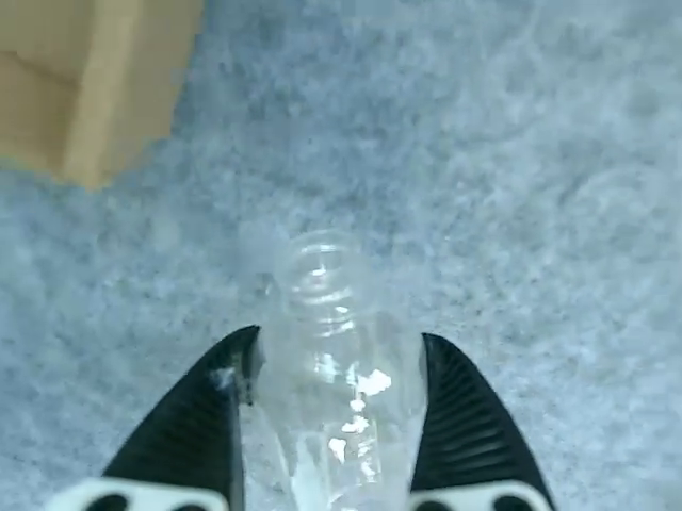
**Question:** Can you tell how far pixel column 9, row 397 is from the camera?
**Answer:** around 17.3 centimetres

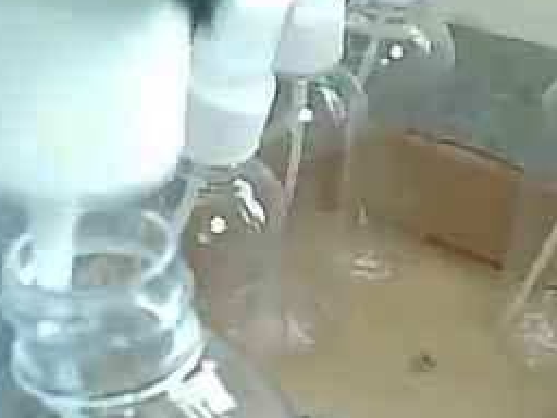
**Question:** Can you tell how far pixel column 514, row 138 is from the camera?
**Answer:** around 42.4 centimetres

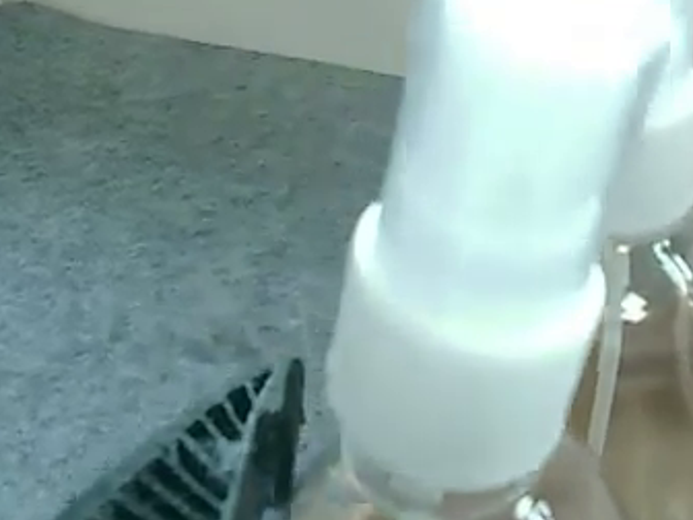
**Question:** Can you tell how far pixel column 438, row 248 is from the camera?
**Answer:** around 7.0 centimetres

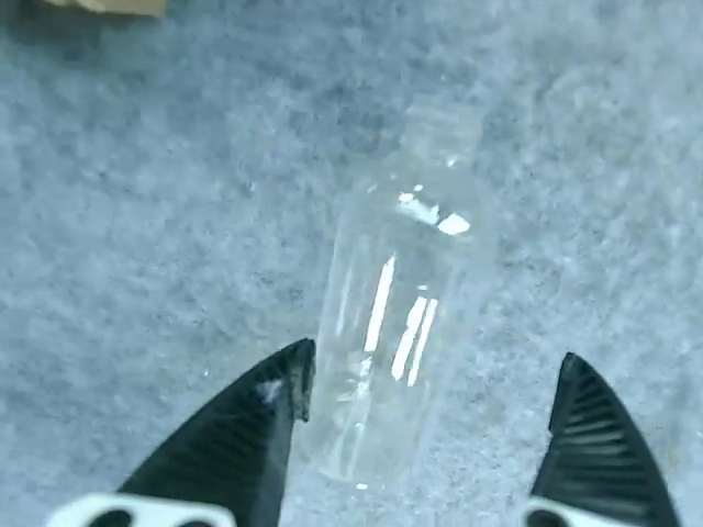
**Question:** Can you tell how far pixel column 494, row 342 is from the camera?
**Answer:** around 16.9 centimetres

